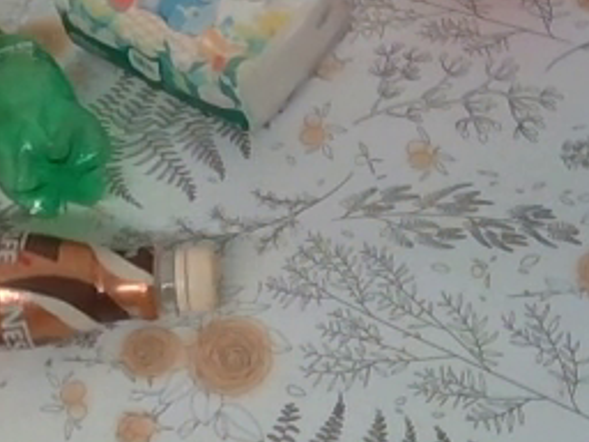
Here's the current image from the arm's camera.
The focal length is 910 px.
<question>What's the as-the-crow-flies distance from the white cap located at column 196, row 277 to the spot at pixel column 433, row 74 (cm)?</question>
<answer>17.4 centimetres</answer>
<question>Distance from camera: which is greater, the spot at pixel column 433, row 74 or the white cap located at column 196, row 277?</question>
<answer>the spot at pixel column 433, row 74</answer>
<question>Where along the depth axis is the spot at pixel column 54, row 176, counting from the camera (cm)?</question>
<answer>47.0 centimetres</answer>
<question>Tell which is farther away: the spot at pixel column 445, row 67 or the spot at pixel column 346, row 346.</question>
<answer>the spot at pixel column 445, row 67</answer>
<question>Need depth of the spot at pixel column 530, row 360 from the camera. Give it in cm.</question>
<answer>41.4 centimetres</answer>
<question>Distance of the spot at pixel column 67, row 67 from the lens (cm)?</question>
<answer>54.2 centimetres</answer>
